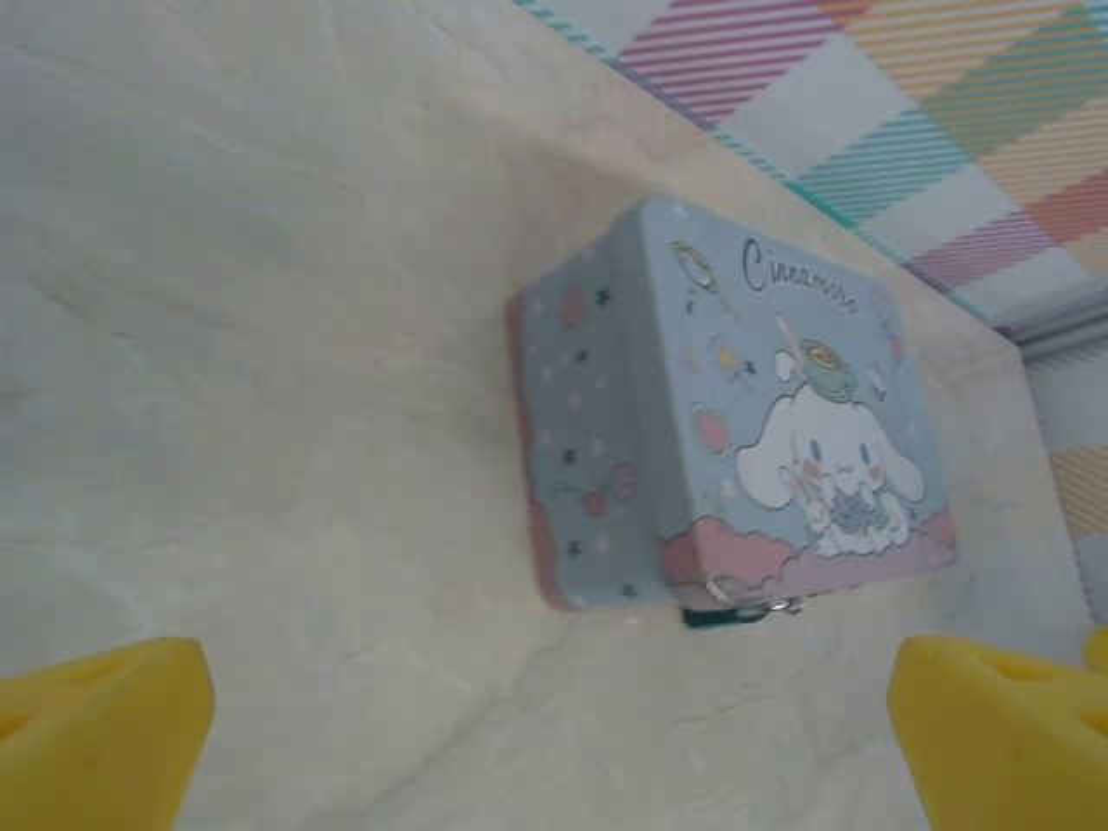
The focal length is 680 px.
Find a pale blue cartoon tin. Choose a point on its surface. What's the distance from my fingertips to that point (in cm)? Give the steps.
Where the fingertips would meet: at (549, 675), depth ≈ 9.3 cm
Pale blue cartoon tin: at (724, 431), depth ≈ 20.4 cm
Ahead = object depth − fingertip depth = 20.4 − 9.3 = 11.1 cm
Right of the fingertips ≈ 5.3 cm
Down from the fingertips ≈ -3.1 cm
Distance = √(ahead² + right² + down²) = √(11.1² + 5.3² + (-3.1)²) = 12.7 cm
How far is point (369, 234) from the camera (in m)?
0.235
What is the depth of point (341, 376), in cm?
21.4
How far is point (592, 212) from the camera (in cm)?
31.6
